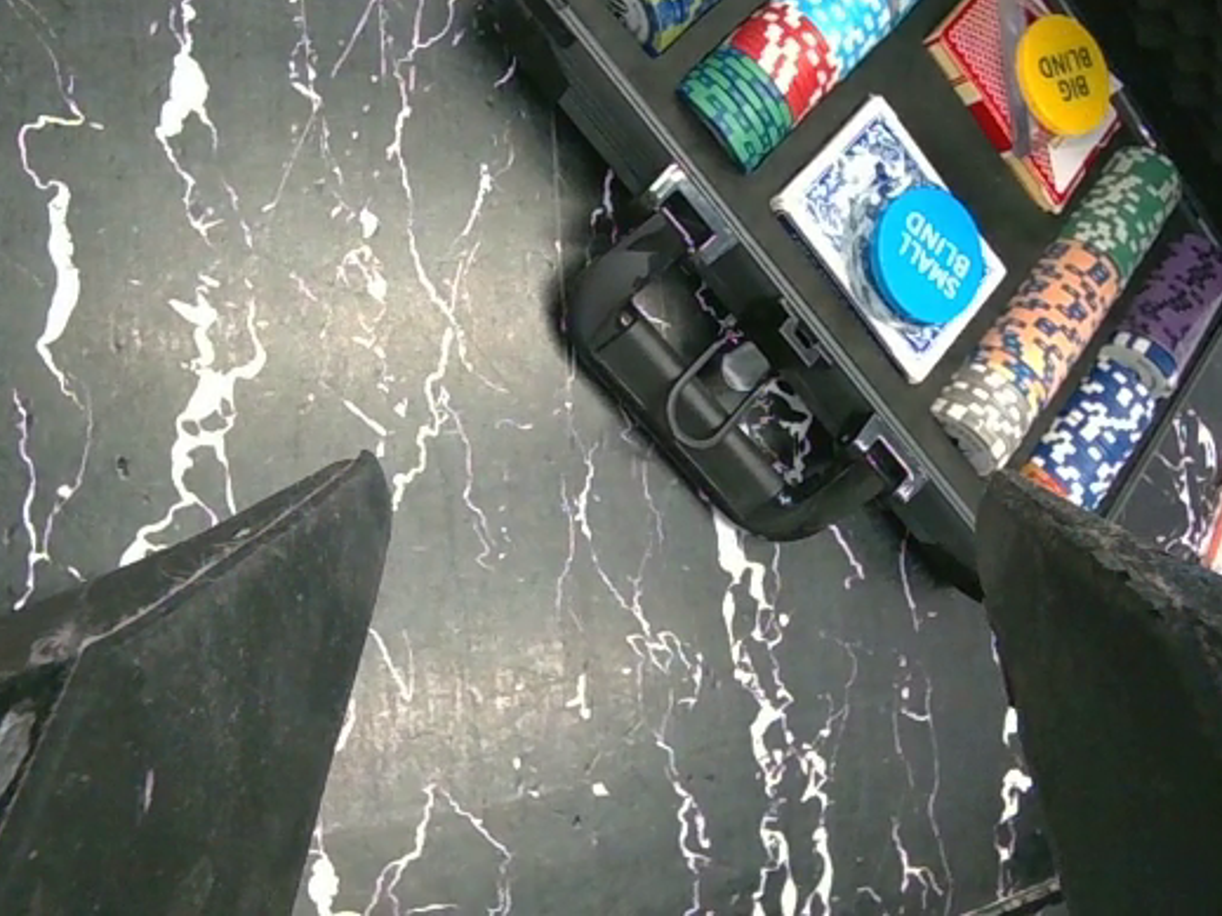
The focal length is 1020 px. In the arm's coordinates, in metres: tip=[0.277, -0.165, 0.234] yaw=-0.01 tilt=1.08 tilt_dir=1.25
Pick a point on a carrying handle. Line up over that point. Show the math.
Carrying handle: at (655, 385)
Where the gripper would land: (353, 483)
Error right in the picture ~ 0.102 m
Error up in the picture ~ 0.036 m
Picture right, in the arm's axes = (cos(yaw), sin(yaw)) = (cos(-0.01), sin(-0.01)) = (1.000, -0.010)
Picture up, in the arm's axes = (-sin(yaw), cos(yaw)) = (0.010, 1.000)
Move = error right * picture right + error up * picture up = 0.102 * (1.000, -0.010) + 0.036 * (0.010, 1.000) = (0.102, 0.035) m
New position = tip + move = (0.277, -0.165) + (0.102, 0.035) = (0.379, -0.130) m
Length of the move = sqrt(0.102**2 + 0.035**2) = 0.108 m
Lined up before the move (within 0.02 m)? 0.108 >= 0.02, so no
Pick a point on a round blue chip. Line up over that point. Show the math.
Round blue chip: at (926, 262)
Where the gripper would land: (353, 483)
Error right in the picture ~ 0.189 m
Error up in the picture ~ 0.083 m
Picture right, in the arm's axes = (cos(yaw), sin(yaw)) = (cos(-0.01), sin(-0.01)) = (1.000, -0.010)
Picture up, in the arm's axes = (-sin(yaw), cos(yaw)) = (0.010, 1.000)
Move = error right * picture right + error up * picture up = 0.189 * (1.000, -0.010) + 0.083 * (0.010, 1.000) = (0.190, 0.081) m
New position = tip + move = (0.277, -0.165) + (0.190, 0.081) = (0.467, -0.084) m
Length of the move = sqrt(0.190**2 + 0.081**2) = 0.207 m
Lined up before the move (within 0.02 m)? 0.207 >= 0.02, so no
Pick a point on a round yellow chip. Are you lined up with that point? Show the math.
Round yellow chip: at (1058, 57)
Where the gripper would land: (353, 483)
Error right in the picture ~ 0.256 m
Error up in the picture ~ 0.175 m
Picture right, in the arm's axes = (cos(yaw), sin(yaw)) = (cos(-0.01), sin(-0.01)) = (1.000, -0.010)
Picture up, in the arm's axes = (-sin(yaw), cos(yaw)) = (0.010, 1.000)
Move = error right * picture right + error up * picture up = 0.256 * (1.000, -0.010) + 0.175 * (0.010, 1.000) = (0.258, 0.172) m
New position = tip + move = (0.277, -0.165) + (0.258, 0.172) = (0.535, 0.007) m
Length of the move = sqrt(0.258**2 + 0.172**2) = 0.310 m
Lined up (within 0.02 m)? 0.310 >= 0.02, so no
